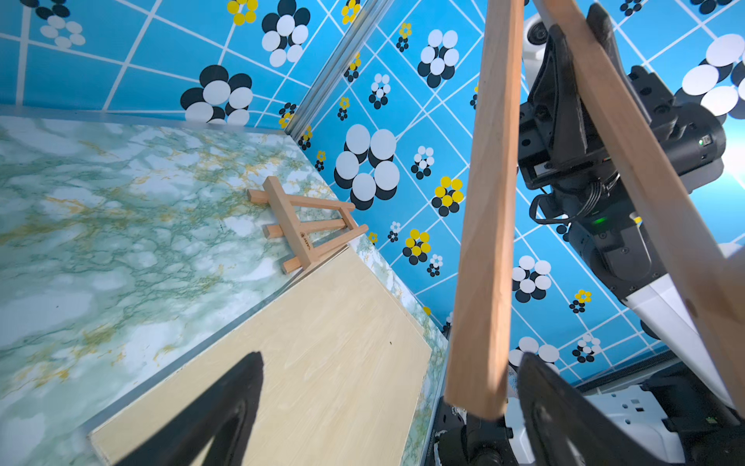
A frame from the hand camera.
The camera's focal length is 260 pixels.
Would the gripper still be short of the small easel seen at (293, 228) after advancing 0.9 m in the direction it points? no
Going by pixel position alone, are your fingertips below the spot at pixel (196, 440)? no
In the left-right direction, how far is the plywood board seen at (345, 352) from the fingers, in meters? 0.069 left
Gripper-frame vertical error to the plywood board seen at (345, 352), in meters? 0.315 down
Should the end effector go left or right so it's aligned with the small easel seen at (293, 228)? left
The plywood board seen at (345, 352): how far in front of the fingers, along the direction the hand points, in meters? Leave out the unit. 0.248
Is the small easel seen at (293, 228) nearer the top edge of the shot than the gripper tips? yes
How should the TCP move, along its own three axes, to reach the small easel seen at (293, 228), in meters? 0.173 left / 0.149 down / 0.370 forward
